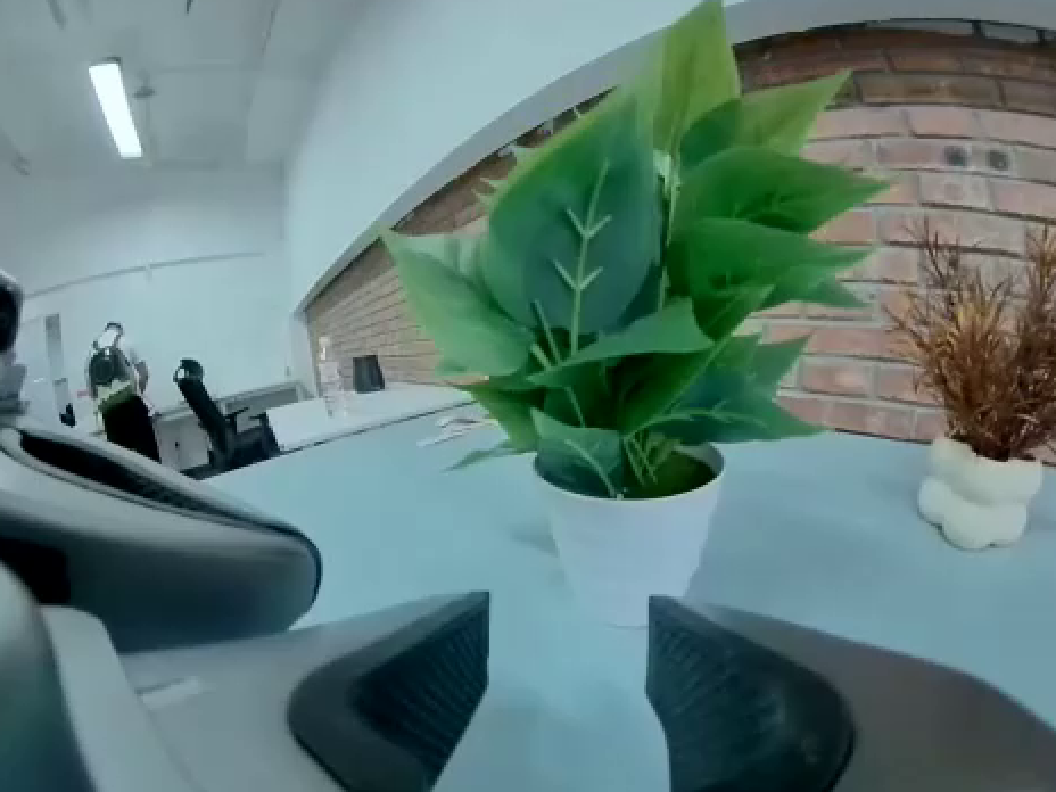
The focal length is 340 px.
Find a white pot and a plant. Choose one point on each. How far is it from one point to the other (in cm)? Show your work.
White pot: at (624, 549), depth ≈ 15.7 cm
Plant: at (624, 210), depth ≈ 9.9 cm
Offset across the image ≈ 12.7 cm
Depth offset = 15.7 − 9.9 = 5.8 cm
Distance = √(offset across the image² + depth offset²) = √(12.7² + 5.8²) = 14.0 cm
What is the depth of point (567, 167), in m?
0.087
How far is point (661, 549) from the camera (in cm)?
15.6
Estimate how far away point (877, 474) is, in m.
0.307
